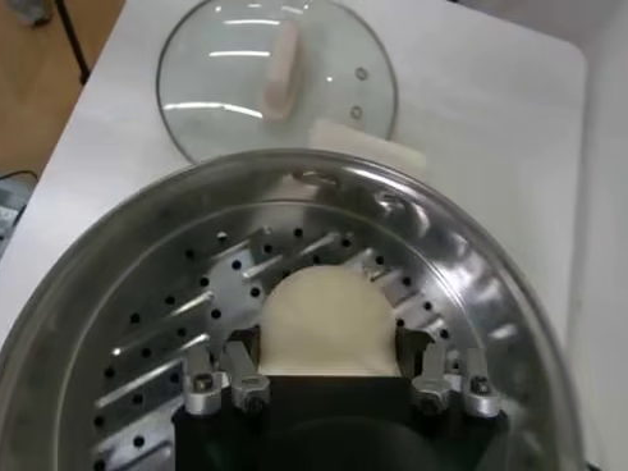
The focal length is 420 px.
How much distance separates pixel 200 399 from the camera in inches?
5.54

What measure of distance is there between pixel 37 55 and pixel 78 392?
145.8 cm

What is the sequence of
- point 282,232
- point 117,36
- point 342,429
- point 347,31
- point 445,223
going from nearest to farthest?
1. point 342,429
2. point 445,223
3. point 282,232
4. point 117,36
5. point 347,31

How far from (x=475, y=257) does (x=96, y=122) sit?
0.43 metres

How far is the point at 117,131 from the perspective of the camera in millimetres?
467

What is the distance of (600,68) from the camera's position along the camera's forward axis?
1.859 feet

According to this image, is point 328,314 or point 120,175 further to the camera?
point 120,175

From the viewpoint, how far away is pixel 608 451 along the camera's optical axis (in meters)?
0.39

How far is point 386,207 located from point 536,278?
0.30 m

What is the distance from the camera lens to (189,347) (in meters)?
0.27

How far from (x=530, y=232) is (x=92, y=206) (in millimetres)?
497

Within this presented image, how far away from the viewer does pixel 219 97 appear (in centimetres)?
49.1

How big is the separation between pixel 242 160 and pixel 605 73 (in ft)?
1.82

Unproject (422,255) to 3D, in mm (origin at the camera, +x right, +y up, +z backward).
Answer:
(78, -14, -302)

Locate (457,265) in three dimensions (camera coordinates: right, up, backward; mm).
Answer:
(94, -20, -276)

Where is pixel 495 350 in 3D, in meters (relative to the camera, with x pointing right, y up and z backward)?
(0.117, -0.074, -0.269)

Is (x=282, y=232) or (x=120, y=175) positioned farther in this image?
(x=120, y=175)

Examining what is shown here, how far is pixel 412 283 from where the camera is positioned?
0.30 meters

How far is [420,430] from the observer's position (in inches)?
5.48

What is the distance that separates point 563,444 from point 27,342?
27.7 centimetres

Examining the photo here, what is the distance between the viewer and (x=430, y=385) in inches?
5.96

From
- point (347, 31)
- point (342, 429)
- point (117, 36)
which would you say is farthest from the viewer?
point (347, 31)

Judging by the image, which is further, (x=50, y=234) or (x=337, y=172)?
(x=50, y=234)
